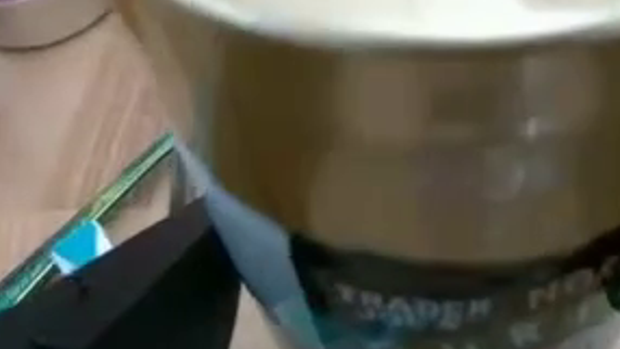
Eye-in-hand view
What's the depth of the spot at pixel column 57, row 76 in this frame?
196 millimetres
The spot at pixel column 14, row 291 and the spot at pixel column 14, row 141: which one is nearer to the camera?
the spot at pixel column 14, row 291
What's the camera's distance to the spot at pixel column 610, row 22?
40 millimetres
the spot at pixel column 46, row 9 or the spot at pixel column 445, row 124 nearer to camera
the spot at pixel column 445, row 124
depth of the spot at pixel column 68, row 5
193 millimetres
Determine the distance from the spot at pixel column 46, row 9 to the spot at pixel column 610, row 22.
179 millimetres
